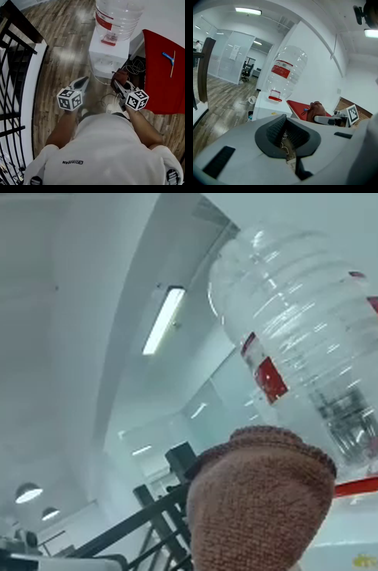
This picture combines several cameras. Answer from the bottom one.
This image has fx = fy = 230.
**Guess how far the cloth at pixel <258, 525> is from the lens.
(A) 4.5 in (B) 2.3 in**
B

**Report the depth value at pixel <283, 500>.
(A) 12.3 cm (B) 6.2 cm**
B

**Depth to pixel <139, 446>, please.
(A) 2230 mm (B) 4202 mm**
B

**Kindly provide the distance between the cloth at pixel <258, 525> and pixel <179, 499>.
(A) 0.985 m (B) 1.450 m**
B

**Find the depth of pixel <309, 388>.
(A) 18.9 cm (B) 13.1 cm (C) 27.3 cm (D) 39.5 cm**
C

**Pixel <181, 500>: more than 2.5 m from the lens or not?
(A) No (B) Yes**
A

